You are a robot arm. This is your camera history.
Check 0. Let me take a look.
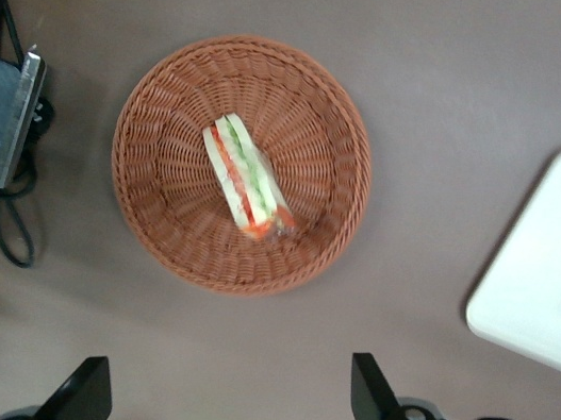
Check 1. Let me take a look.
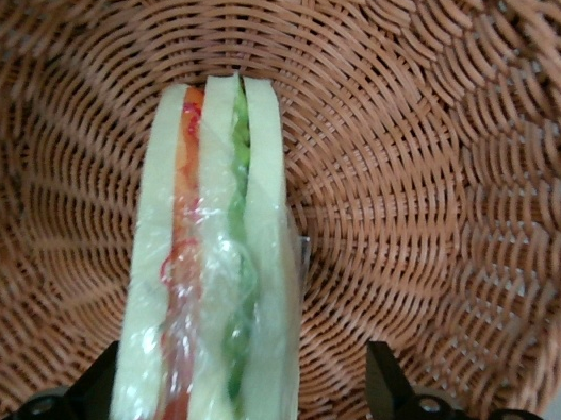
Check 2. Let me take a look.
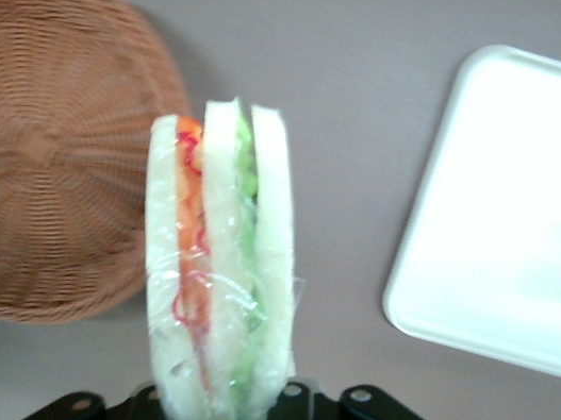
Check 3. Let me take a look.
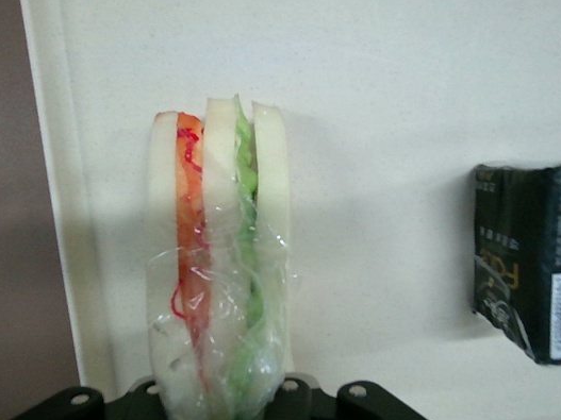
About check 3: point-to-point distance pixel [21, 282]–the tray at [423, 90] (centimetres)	20.7
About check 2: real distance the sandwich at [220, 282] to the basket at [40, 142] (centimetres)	34.5
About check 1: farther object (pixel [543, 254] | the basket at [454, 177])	basket at [454, 177]
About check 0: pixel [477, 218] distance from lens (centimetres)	51.2
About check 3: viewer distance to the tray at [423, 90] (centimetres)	18.8
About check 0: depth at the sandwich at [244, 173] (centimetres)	43.2
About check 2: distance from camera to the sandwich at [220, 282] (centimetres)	10.5
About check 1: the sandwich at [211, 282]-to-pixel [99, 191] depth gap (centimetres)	8.3
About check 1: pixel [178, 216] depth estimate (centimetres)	12.9
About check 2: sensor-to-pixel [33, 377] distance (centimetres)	42.9
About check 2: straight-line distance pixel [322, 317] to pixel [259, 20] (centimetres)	27.6
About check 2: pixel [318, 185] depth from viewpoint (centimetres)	37.6
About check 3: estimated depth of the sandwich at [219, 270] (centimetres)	12.1
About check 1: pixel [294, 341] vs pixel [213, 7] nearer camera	pixel [294, 341]
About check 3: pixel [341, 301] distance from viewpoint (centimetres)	19.6
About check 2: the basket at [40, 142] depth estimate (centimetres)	37.5
